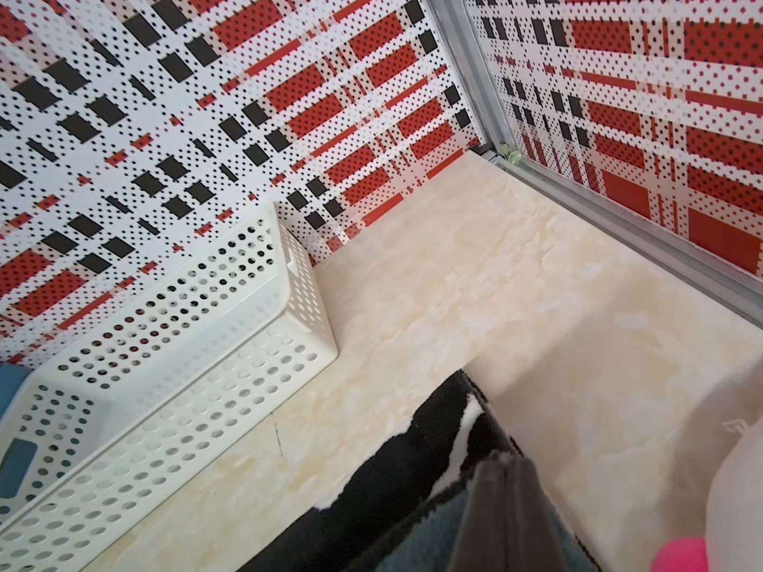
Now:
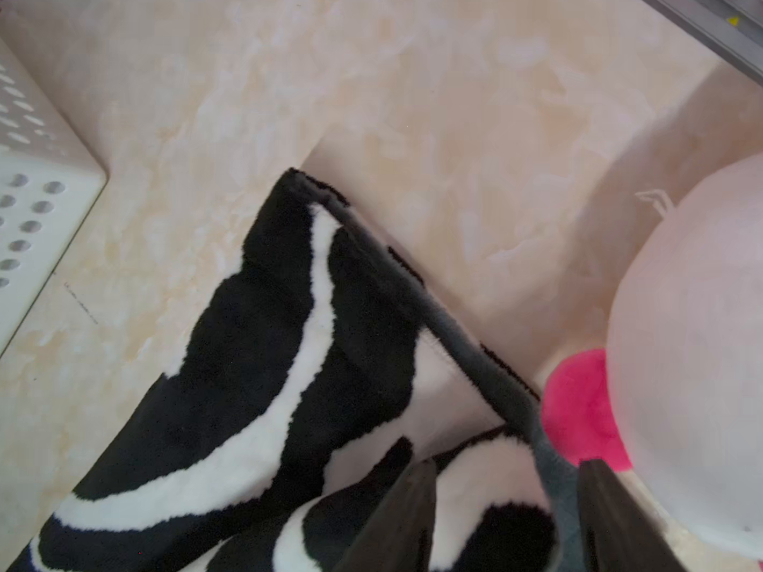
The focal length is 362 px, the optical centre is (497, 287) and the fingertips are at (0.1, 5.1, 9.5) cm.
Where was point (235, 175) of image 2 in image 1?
[420, 368]
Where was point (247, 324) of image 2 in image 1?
[393, 477]
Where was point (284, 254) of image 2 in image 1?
[440, 425]
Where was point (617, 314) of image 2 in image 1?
[710, 501]
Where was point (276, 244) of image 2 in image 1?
[438, 416]
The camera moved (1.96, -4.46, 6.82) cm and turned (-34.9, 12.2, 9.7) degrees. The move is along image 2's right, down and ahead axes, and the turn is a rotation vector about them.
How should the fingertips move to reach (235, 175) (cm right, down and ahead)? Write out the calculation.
Same point in image 1: (420, 368)
Lens distortion: small
Corrected for the turn = (420, 368) rotated by (34.9, -12.2, -9.7) degrees = (323, 158)
Parallax in x = 323 - 235 = 88 px
Pixels from centre = 323 - 497 = -174 px
Depth = (focal length * move right - pixels from centre * move ahead) / parallax = (362 * 1.96 - (-174) * 6.82) / 88 = (709.52 - (-1186.68)) / 88 = 1896.2 / 88 = 21.5 cm
Right of the camera: about -15.7 cm
Down from the camera: about -6.2 cm
From the fingertips = (right, down, depth) - fingertips = (-15.7, -6.2, 21.5) - (0.1, 5.1, 9.5) = (-15.8, -11.3, 12.0) cm
If I closed now, would that point be between the fingertips? no
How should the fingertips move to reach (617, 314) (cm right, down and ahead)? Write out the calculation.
Same point in image 1: (710, 501)
Lens distortion: small, but non-square pixels can throw off triangulation
Depth by eye: about 12.0 cm
Right of the camera = (x - centre x) * depth / focal length = (617 - 497) * 12.0 / 362 = 4.0 cm
Down from the camera = (y - centre y) * depth / focal length = (314 - 287) * 12.0 / 362 = 0.9 cm
From the fingertips = (right, down, depth) - fingertips = (4.0, 0.9, 12.0) - (0.1, 5.1, 9.5) = (3.9, -4.2, 2.5) cm
If I closed now, would that point be between the fingertips? no
